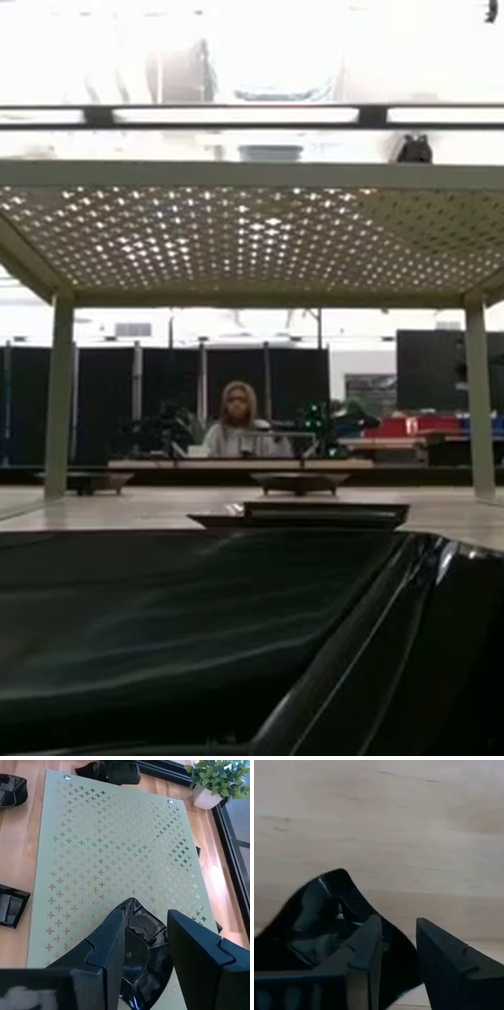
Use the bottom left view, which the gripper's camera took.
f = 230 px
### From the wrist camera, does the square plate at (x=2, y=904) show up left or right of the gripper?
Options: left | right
left

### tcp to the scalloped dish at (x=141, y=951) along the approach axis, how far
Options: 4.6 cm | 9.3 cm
9.3 cm

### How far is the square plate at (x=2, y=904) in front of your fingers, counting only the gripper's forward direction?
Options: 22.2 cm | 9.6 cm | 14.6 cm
22.2 cm

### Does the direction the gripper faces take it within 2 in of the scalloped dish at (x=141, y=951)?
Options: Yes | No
No

